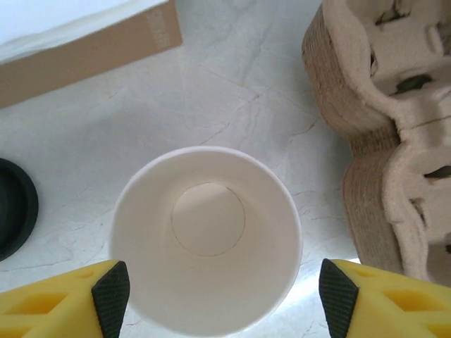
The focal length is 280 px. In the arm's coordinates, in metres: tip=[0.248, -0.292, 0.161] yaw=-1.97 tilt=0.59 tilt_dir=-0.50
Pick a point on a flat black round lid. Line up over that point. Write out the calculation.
Flat black round lid: pixel (11, 208)
Spot straight below the gripper: (211, 233)
Gap right in the image ≈ -0.159 m
Gap up in the image ≈ 0.022 m
Image right, in the arm's axes = (cos(yaw), sin(yaw)) = (cos(-1.97), sin(-1.97)) = (-0.389, -0.921)
Image up, in the arm's axes = (-sin(yaw), cos(yaw)) = (0.921, -0.389)
Move = gap right × image right + gap up × image up = -0.159 × (-0.389, -0.921) + 0.022 × (0.921, -0.389) = (0.082, 0.138) m
Target = tip + move = (0.248, -0.292) + (0.082, 0.138) = (0.330, -0.154) m
Distance to move = √(0.082² + 0.138²) = 0.161 m
Already lined up (within 0.02 m)? 0.161 ≥ 0.02, so no
